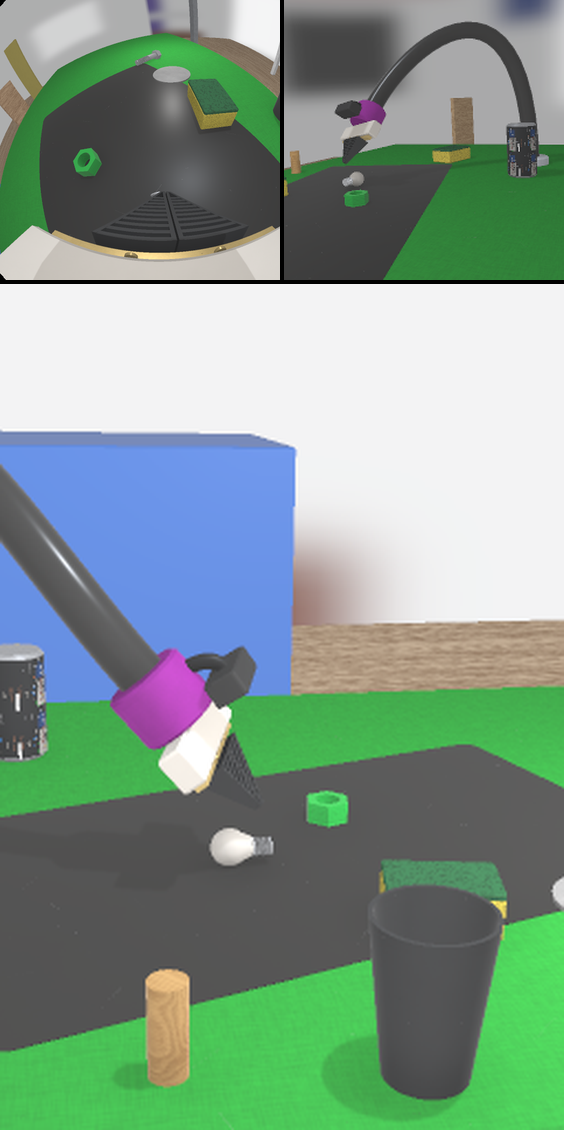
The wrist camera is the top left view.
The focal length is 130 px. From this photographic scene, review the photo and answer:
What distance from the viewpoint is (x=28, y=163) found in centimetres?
24.7

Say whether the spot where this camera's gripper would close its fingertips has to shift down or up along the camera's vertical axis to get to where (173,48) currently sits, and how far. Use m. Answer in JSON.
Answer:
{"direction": "up", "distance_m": 0.446}

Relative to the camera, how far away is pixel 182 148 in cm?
17.8

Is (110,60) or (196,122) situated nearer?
(196,122)

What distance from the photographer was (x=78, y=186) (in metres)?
0.181

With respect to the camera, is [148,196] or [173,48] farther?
[173,48]

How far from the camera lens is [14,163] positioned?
269 mm

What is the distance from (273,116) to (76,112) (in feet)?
1.540

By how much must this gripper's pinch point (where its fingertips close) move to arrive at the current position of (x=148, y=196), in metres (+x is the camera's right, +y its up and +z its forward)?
(-0.010, -0.027, 0.057)

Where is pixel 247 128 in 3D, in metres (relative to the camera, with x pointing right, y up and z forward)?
(0.187, 0.020, 0.166)

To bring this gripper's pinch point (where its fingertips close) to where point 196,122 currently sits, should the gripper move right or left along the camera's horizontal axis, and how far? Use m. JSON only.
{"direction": "right", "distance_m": 0.074}

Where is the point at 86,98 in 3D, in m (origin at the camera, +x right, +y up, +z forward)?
(-0.155, 0.116, 0.328)

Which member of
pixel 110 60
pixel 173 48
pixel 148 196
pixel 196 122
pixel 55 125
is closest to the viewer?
pixel 148 196

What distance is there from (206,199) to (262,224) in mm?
96

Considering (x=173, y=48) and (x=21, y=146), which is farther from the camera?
(x=173, y=48)

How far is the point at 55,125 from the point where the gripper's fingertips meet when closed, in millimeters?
333

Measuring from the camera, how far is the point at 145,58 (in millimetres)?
357

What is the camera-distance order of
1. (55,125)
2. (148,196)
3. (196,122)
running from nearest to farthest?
1. (148,196)
2. (196,122)
3. (55,125)

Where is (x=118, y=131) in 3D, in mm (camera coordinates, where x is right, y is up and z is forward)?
(-38, 15, 225)

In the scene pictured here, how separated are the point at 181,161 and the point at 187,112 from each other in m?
0.096

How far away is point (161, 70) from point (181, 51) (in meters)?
0.214

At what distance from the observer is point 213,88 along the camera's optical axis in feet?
0.594

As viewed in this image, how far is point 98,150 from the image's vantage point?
0.692 feet

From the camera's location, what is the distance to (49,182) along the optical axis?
7.81 inches

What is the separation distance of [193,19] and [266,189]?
269.8 centimetres

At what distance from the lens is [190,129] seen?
7.60 inches

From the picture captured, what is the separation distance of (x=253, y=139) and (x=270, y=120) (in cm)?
8.5
